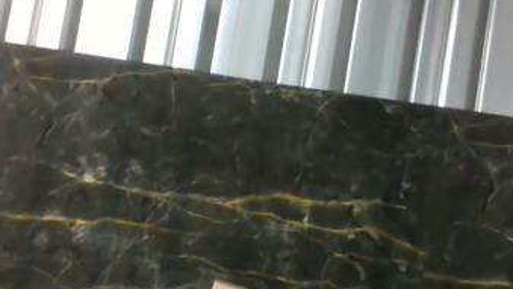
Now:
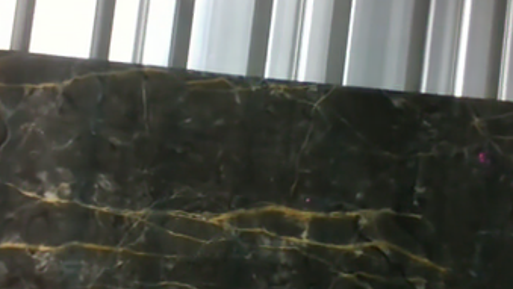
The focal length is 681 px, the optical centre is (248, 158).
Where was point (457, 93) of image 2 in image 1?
[441, 103]
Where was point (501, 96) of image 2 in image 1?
[478, 108]
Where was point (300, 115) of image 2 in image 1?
[306, 117]
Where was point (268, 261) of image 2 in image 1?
[273, 240]
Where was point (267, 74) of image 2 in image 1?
[279, 80]
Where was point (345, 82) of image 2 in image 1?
[346, 90]
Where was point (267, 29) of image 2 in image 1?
[280, 42]
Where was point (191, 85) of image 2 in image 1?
[214, 87]
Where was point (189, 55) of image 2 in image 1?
[213, 61]
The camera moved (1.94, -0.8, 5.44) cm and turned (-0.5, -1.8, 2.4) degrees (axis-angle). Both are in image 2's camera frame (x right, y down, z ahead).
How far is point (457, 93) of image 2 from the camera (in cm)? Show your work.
Match in image 1: (441, 103)
Lens distortion: small
Without the rotation = (441, 103) rotated by (0.5, 1.8, -2.4) degrees = (462, 88)
Disparity in x = 462 − 457 = 5 px, too small to triangulate
Depth ≈ 34.4 cm
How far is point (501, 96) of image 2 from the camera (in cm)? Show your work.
Match in image 1: (478, 108)
Lens distortion: small
Without the rotation = (478, 108) rotated by (0.5, 1.8, -2.4) degrees = (500, 91)
Disparity in y = 91 − 96 = -5 px, too small to triangulate
Depth ≈ 34.4 cm
